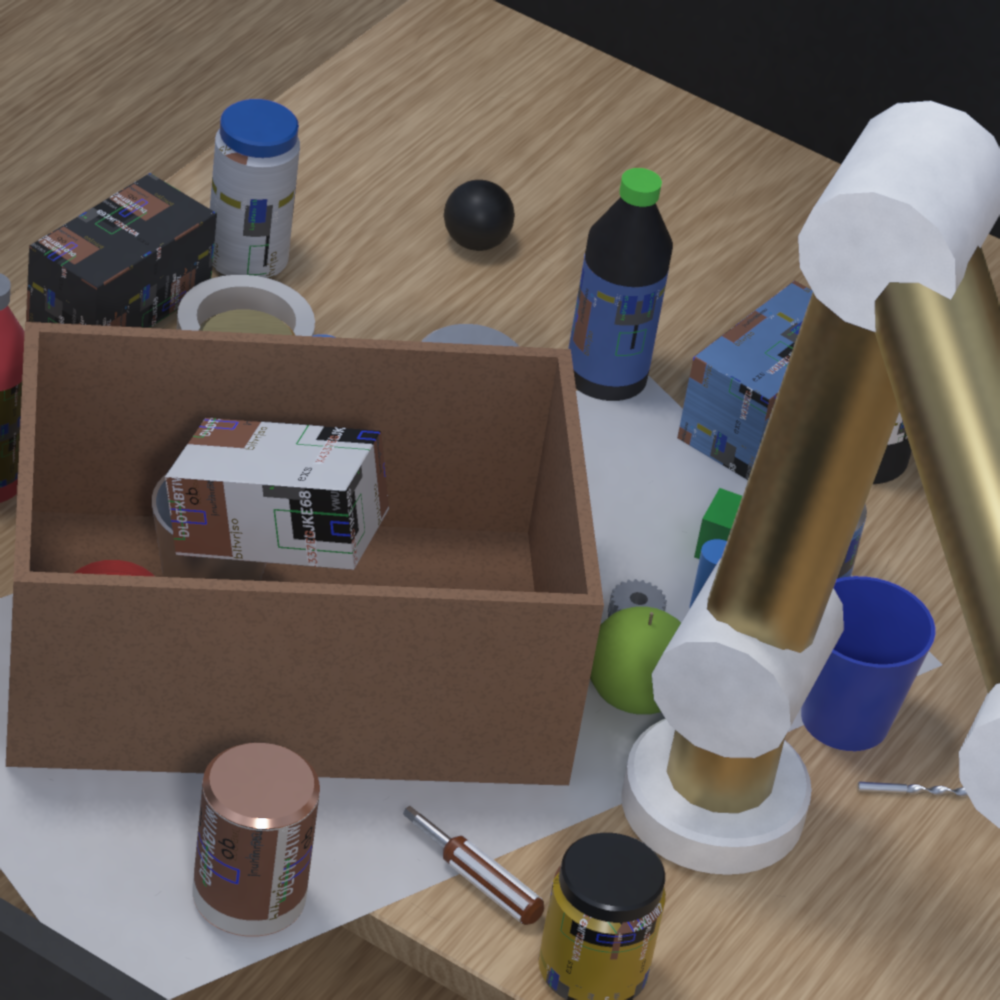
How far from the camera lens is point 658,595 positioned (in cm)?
257.1

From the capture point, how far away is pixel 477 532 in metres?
2.620

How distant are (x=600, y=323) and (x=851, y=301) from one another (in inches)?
25.29

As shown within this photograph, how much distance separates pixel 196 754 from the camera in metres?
2.399

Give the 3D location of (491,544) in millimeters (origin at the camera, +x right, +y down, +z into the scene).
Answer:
(-6, 32, 2612)

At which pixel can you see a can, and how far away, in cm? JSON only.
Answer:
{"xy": [255, 839], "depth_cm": 224.4}

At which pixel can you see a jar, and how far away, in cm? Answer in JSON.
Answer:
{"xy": [603, 919], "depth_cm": 224.1}

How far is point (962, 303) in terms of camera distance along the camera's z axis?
6.729ft

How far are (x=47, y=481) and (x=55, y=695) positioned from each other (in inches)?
9.97

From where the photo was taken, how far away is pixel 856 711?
246.7 cm

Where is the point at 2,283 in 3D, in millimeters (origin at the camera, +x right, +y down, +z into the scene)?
(-344, -150, 2489)

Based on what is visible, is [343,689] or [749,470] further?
[749,470]

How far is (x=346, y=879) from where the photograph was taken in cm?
235.6

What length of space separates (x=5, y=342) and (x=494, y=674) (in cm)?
42.8

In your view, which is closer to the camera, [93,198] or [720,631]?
[720,631]

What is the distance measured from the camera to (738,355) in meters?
2.683

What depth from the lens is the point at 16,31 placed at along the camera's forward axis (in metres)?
4.082

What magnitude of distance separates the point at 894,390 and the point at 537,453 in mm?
536

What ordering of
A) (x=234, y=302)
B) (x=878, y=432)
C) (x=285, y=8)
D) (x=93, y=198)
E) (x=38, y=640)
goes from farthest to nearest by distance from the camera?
(x=285, y=8), (x=93, y=198), (x=234, y=302), (x=38, y=640), (x=878, y=432)
